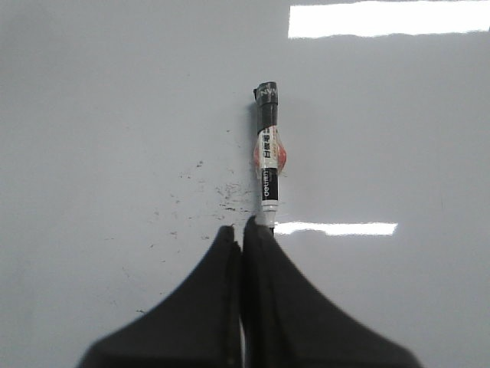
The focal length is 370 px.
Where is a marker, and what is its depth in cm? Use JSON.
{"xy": [269, 152], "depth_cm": 32.3}
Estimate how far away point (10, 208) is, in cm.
33.8
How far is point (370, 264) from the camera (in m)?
0.329
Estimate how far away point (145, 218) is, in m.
0.337
